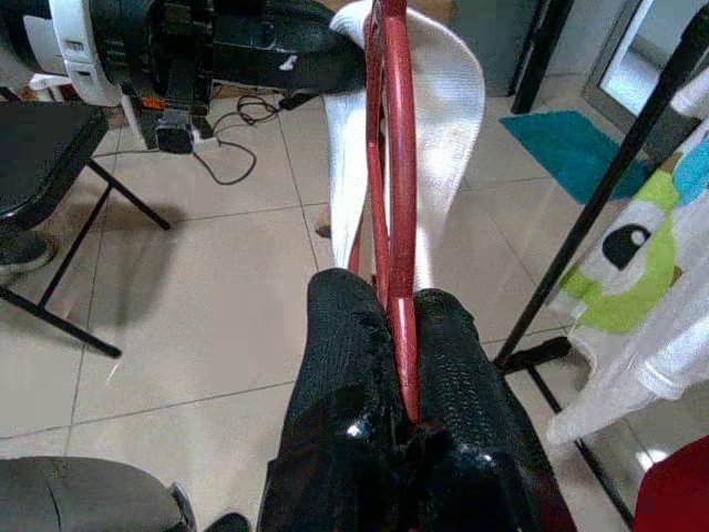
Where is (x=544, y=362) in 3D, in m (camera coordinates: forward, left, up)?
(0.941, -0.398, -0.214)

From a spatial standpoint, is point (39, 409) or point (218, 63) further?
point (39, 409)

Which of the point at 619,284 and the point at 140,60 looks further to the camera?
the point at 619,284

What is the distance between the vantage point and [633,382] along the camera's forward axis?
20.97 inches

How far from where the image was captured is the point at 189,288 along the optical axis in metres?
1.050

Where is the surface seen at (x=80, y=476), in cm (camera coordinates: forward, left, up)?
(33.2, 20.4, -15.9)

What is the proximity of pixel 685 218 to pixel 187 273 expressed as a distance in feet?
3.184

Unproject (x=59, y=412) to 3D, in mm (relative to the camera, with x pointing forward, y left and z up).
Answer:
(880, 582, -298)

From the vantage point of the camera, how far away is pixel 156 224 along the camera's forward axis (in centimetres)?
119.3

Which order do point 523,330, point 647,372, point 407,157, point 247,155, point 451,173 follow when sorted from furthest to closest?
point 247,155, point 523,330, point 647,372, point 451,173, point 407,157

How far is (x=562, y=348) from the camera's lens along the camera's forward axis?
93.9 cm

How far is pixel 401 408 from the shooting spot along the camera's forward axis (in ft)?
0.207

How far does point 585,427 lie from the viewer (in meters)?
0.678

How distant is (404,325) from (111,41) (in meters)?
0.158

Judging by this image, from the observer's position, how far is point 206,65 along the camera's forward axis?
16.9 centimetres

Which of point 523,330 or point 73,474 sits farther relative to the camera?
point 523,330

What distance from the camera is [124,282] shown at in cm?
106.9

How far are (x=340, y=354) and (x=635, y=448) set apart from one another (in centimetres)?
102.8

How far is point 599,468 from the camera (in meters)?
0.834

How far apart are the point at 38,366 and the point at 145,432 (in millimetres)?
302

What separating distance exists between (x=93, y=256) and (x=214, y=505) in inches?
27.31

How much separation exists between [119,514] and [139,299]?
771 mm

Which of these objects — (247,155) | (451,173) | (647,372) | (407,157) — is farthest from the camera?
(247,155)
